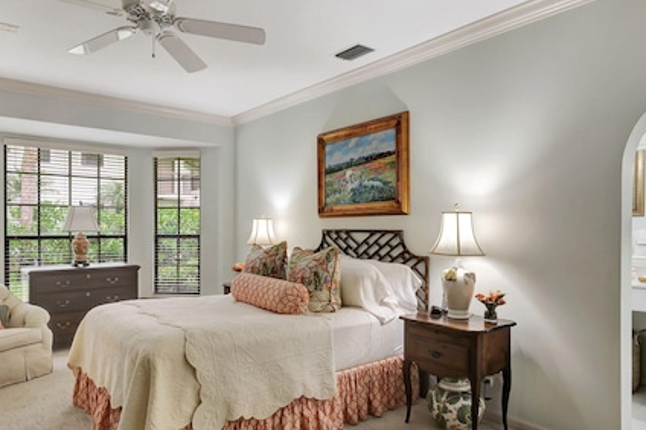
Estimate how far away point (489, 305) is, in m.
3.135
